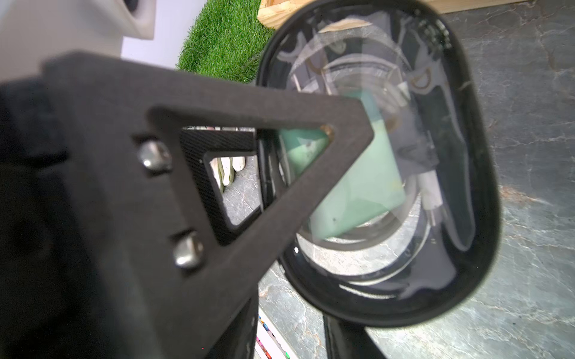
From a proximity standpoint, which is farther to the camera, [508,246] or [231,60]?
[231,60]

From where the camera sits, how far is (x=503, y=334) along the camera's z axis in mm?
174

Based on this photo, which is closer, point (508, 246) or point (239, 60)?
point (508, 246)

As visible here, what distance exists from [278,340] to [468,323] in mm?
247

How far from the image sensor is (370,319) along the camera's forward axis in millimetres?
65

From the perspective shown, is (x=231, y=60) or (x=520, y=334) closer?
(x=520, y=334)

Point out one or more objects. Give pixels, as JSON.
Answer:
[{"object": "oval clear pouch", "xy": [482, 156]}, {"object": "white cable coil", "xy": [430, 190]}, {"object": "mint-green charger block", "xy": [367, 186]}]

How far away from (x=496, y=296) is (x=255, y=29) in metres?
0.454

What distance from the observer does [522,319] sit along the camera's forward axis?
0.555 feet

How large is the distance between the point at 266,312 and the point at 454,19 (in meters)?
0.441

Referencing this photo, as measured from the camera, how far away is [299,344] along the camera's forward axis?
289mm

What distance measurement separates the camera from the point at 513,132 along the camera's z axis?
0.182 meters

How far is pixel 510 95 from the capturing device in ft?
0.608

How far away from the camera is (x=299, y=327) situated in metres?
0.292

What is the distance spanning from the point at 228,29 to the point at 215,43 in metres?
0.052

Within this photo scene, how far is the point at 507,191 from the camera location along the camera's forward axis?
181 mm

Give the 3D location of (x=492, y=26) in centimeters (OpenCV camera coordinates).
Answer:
(20.0, -13.6, 19.7)

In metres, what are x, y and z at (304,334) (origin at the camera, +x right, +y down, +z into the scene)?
(0.022, 0.212, 0.286)
